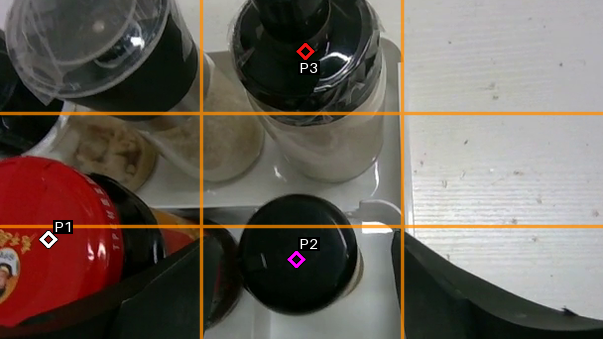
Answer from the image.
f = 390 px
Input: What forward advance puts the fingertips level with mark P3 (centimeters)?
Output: 4
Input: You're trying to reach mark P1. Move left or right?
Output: left
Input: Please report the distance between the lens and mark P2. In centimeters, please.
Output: 13
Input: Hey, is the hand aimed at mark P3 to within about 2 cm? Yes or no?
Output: No
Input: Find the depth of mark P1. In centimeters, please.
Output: 11
